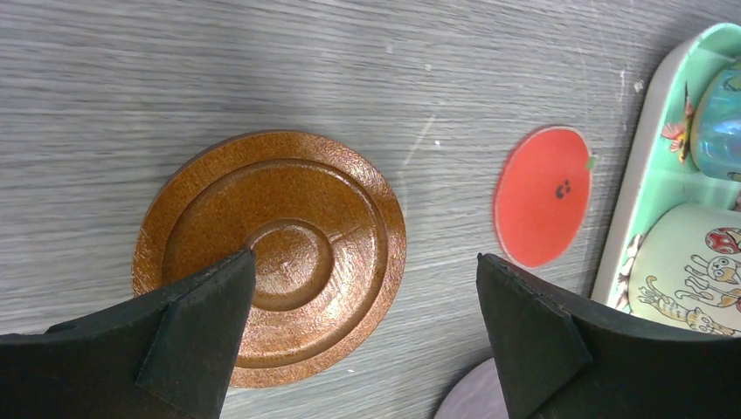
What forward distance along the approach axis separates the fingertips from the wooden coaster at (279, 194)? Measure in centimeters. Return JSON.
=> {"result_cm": 1.4}
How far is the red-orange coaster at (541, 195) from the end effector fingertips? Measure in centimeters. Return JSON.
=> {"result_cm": 12.9}
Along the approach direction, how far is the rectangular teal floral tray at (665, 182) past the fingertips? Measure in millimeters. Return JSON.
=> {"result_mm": 107}
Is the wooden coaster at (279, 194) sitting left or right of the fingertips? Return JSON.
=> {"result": "left"}
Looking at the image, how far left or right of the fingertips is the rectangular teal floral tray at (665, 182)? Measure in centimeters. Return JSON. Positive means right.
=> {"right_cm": 21.6}
